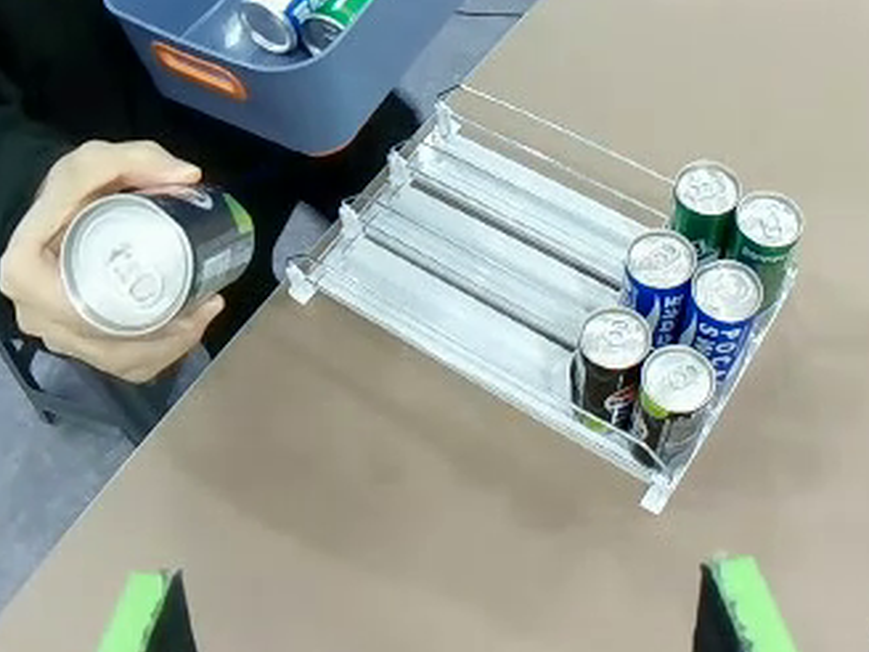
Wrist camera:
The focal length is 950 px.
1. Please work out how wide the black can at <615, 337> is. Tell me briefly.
Something like 49 mm.
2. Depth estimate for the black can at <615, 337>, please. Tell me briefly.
Somewhere near 663 mm.
